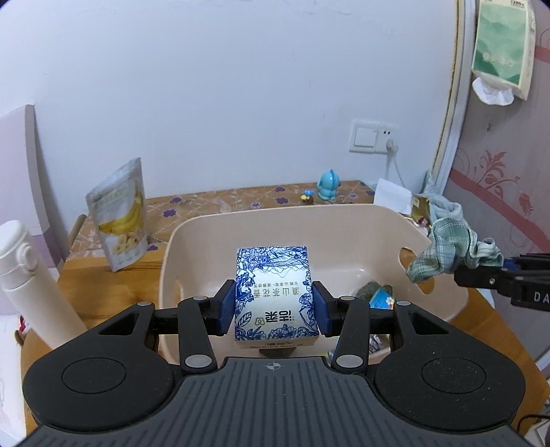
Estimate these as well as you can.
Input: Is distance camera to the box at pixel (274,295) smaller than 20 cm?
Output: yes
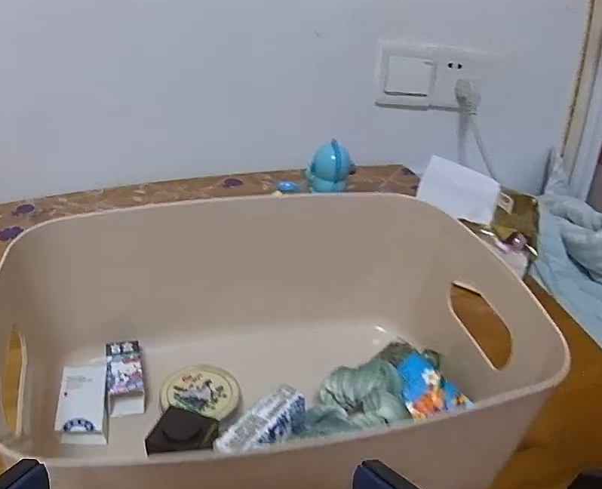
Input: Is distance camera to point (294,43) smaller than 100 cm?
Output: yes
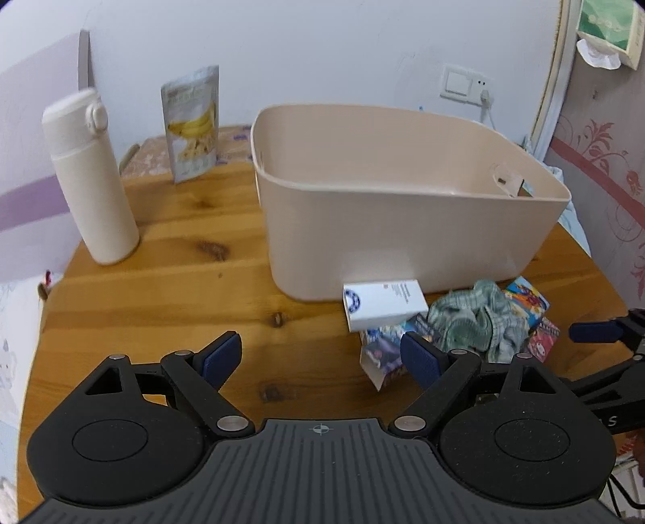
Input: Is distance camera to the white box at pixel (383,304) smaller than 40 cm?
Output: yes
